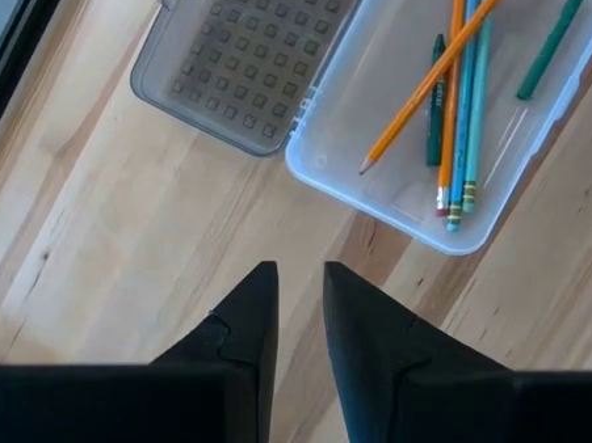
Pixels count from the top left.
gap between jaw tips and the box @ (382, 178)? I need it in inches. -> 7.9 in
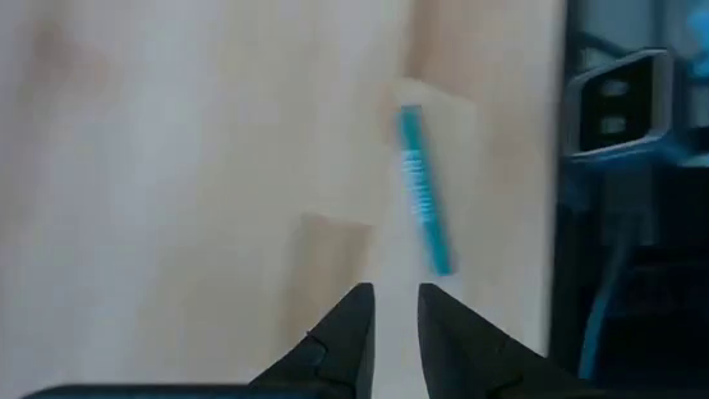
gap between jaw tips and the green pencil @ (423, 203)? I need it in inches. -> 3.2 in
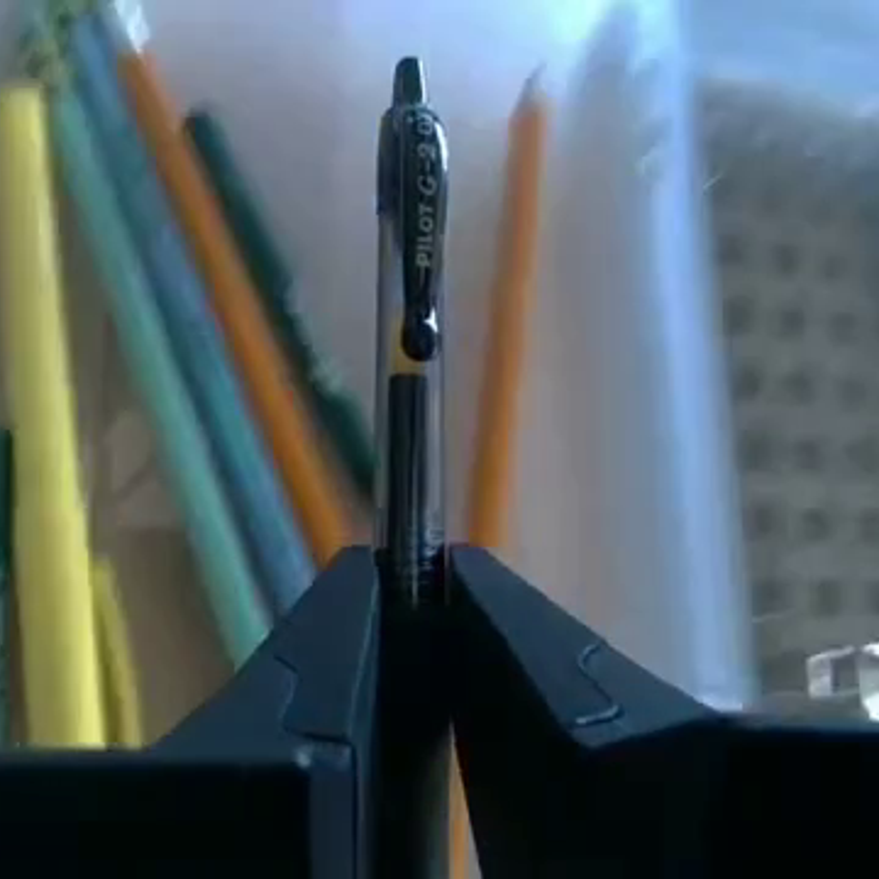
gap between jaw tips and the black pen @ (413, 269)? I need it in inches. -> 1.6 in
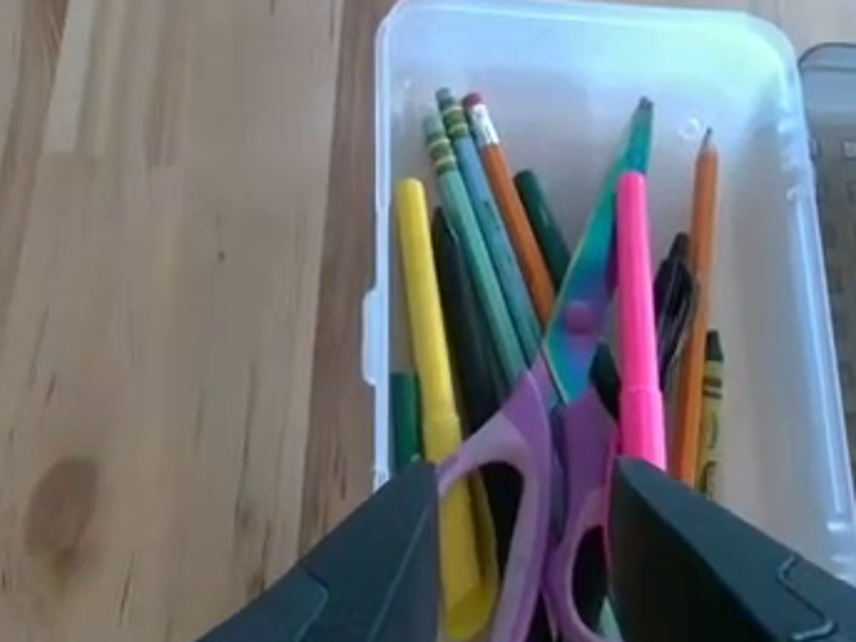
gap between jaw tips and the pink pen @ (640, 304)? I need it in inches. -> 5.3 in
